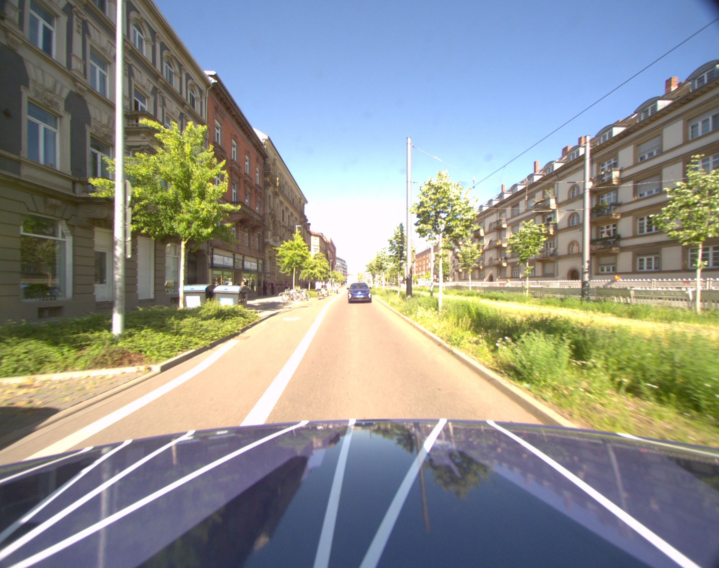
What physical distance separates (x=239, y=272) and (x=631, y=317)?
89.1ft

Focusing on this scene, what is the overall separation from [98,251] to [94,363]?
10168 mm

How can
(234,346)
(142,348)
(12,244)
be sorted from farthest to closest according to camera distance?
(12,244) > (234,346) > (142,348)

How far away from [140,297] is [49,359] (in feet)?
36.5

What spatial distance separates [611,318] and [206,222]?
671 inches

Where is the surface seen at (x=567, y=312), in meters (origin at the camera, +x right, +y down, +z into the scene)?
(10.67, 1.48, 14.10)

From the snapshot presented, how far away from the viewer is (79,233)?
1053 cm

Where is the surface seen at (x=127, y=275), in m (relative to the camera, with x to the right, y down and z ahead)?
(-11.31, -0.42, 12.71)

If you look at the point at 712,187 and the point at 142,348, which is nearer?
the point at 142,348

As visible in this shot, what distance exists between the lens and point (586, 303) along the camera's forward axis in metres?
14.3

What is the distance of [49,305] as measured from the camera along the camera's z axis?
9453 mm

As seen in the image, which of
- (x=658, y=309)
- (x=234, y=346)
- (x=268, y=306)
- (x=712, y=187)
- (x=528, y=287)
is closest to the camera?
(x=234, y=346)

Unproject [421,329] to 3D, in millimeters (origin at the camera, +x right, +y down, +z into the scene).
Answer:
(2000, 1505, 8823)

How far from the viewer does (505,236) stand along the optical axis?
45.5m

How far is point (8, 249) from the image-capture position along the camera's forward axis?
27.2 feet

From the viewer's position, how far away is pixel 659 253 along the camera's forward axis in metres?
22.4

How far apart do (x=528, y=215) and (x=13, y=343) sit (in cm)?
4736

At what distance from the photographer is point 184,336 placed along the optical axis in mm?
6401

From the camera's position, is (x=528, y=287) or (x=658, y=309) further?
(x=528, y=287)

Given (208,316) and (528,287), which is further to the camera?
(528,287)

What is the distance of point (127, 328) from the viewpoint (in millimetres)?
6072

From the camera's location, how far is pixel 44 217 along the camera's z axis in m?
9.34

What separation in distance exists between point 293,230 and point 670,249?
4266cm
